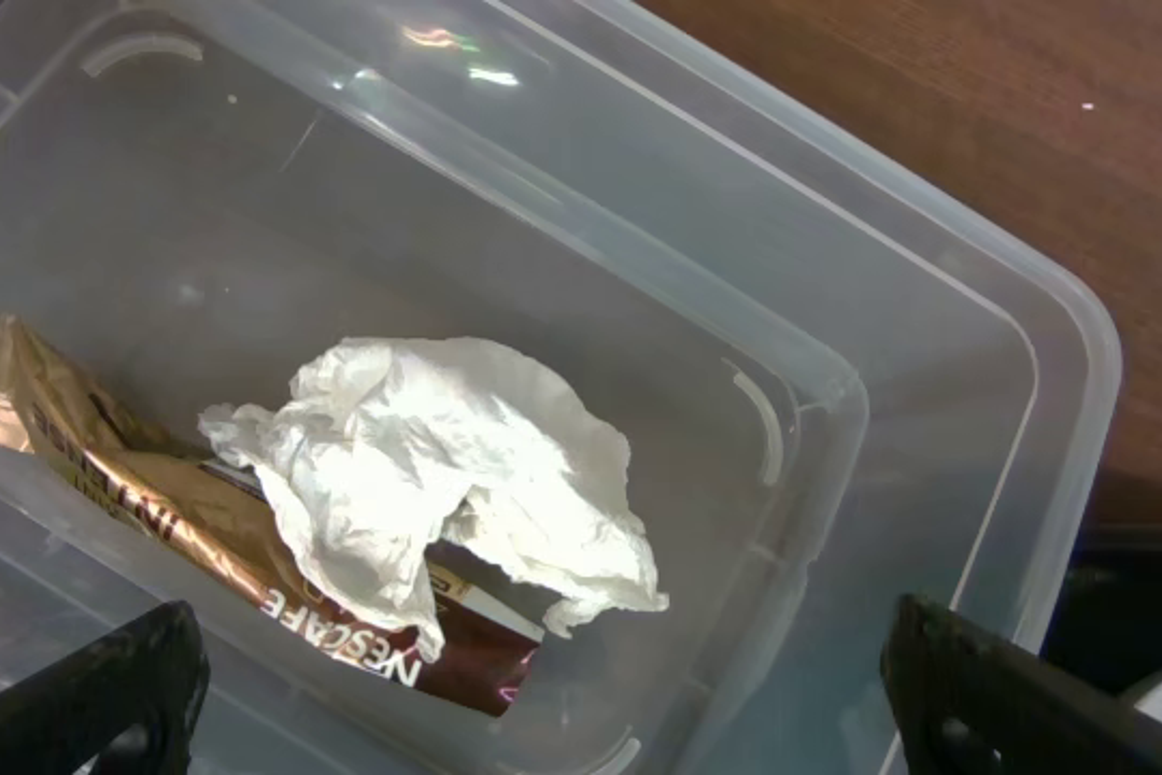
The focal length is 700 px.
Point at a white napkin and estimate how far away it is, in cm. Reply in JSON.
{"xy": [442, 485], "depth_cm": 17.2}
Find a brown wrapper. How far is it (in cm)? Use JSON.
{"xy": [97, 485], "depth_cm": 18.6}
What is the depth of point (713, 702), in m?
0.22
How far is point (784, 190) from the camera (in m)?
0.17
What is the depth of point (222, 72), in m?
0.24
